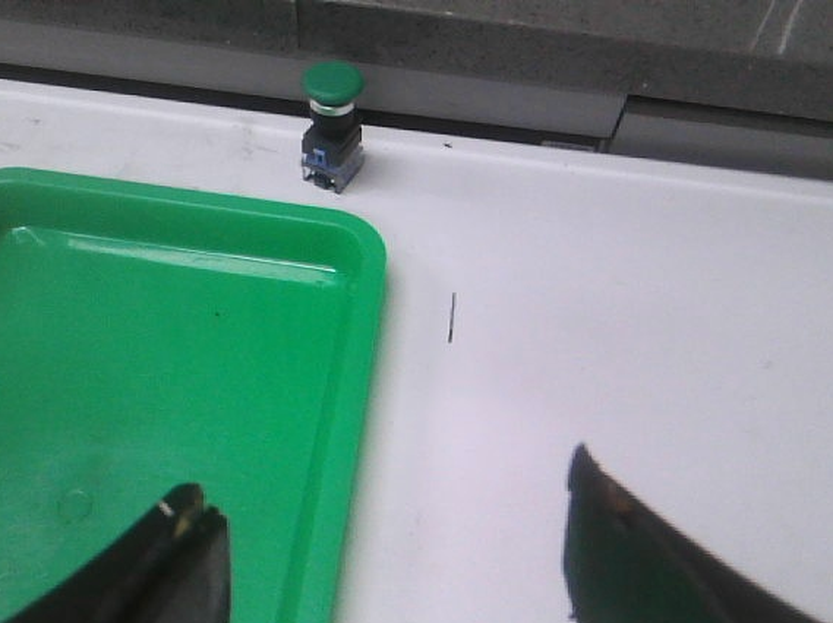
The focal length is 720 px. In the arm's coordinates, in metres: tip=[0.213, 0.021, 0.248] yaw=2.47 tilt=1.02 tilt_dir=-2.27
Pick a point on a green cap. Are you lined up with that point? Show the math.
Green cap: pixel (331, 84)
Going straight down, the gripper lands: below the image
Error right in the image ≈ -0.026 m
Error up in the image ≈ 0.343 m
Image right, in the arm's axes = (cos(yaw), sin(yaw)) = (cos(2.47), sin(2.47)) = (-0.783, 0.622)
Image up, in the arm's axes = (-sin(yaw), cos(yaw)) = (-0.622, -0.783)
Move = error right × image right + error up × image up = -0.026 × (-0.783, 0.622) + 0.343 × (-0.622, -0.783) = (-0.193, -0.285) m
New position = tip + move = (0.213, 0.021) + (-0.193, -0.285) = (0.020, -0.264) m
Length of the move = √((-0.193)² + (-0.285)²) = 0.344 m
Lined up (within 0.02 m)? 0.344 ≥ 0.02, so no
